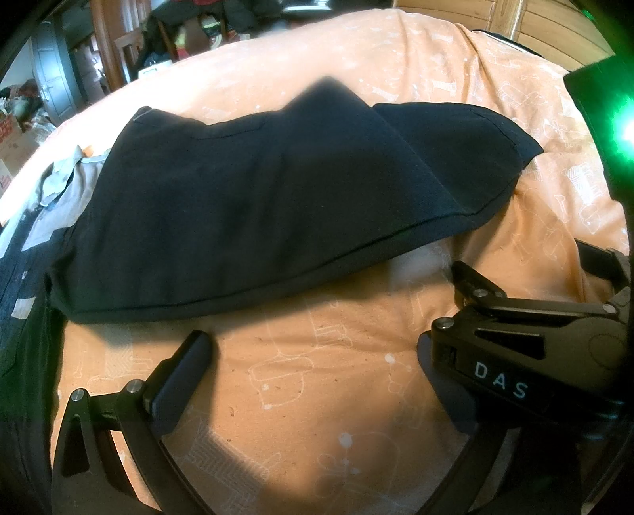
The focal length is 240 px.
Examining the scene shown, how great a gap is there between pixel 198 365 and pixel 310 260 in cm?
7.4

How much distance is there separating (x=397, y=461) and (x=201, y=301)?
127mm

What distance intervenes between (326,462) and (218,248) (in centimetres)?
12.1

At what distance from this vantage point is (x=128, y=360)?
10.6cm

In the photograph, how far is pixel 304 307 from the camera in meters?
0.120

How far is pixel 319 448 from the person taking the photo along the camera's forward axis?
8.9 centimetres

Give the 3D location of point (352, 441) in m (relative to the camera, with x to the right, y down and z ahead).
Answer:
(0.017, 0.083, 0.091)

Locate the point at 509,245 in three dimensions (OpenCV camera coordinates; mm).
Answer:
(135, -14, 129)

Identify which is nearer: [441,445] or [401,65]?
[441,445]

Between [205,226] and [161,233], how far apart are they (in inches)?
1.24

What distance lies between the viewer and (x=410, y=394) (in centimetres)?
10.0

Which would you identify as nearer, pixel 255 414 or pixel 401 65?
pixel 255 414

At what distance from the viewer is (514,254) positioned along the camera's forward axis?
12.5 centimetres

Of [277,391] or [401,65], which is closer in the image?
[277,391]

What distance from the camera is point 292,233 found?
0.407 ft

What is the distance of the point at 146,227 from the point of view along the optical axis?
12.7 centimetres

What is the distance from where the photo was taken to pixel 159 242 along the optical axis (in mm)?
124
